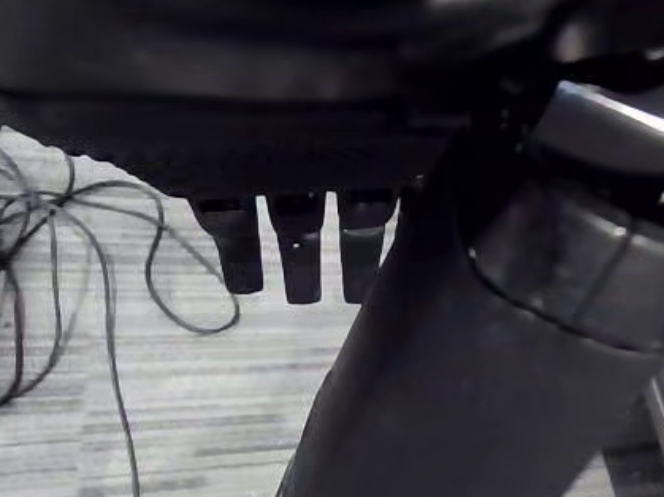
[request] I'd like to know the distance between point (143, 154) and point (298, 481). Answer in cm.
[reply] 5.9 cm
[request] What's the z-distance of point (54, 144) from the camera in cm?
[reply] 7.0 cm
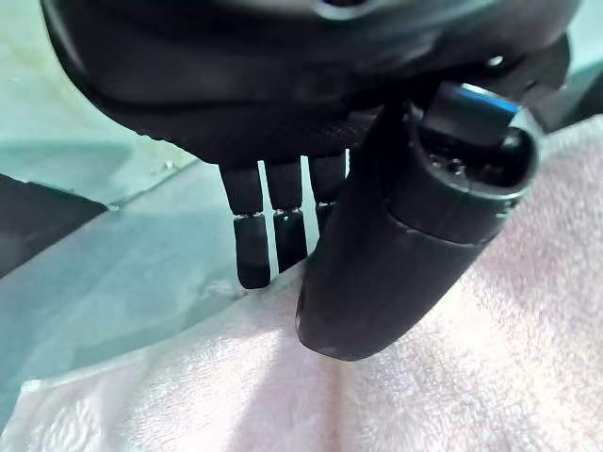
[request] I'd like to know the distance between point (101, 215) and point (126, 248). Answer in cm.
[reply] 6.3 cm
[request] What's the z-distance of point (261, 364) from the camera in cm?
[reply] 11.5 cm
